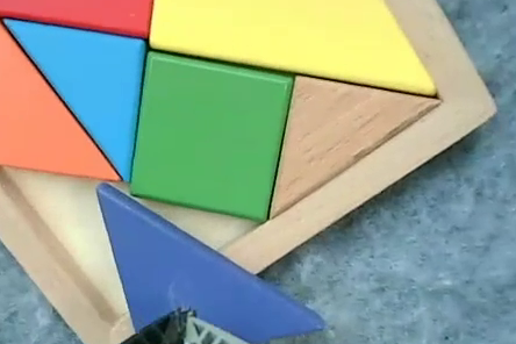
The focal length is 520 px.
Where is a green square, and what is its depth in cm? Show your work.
Pixel: (208, 134)
Edges: (195, 208), (222, 63)
Apparent size = √((222 - 195)² + (208 - 63)²) = 147 px
True size ≈ 3.5 cm
Depth = focal length × true size / apparent size = 520 × 3.5 / 147 = 12.4 cm
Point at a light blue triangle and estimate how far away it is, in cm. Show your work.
Pixel: (80, 81)
Edges: (64, 101), (142, 40)
Apparent size = √((142 - 64)² + (101 - 40)²) = 99 px
True size ≈ 2.4 cm
Depth = focal length × true size / apparent size = 520 × 2.4 / 99 = 12.6 cm
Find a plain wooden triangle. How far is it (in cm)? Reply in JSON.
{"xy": [342, 128], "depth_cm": 12.5}
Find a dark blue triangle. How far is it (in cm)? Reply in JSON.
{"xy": [185, 278], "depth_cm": 13.2}
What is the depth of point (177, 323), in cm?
12.4
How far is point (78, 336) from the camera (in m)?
0.146
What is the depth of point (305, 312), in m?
0.130
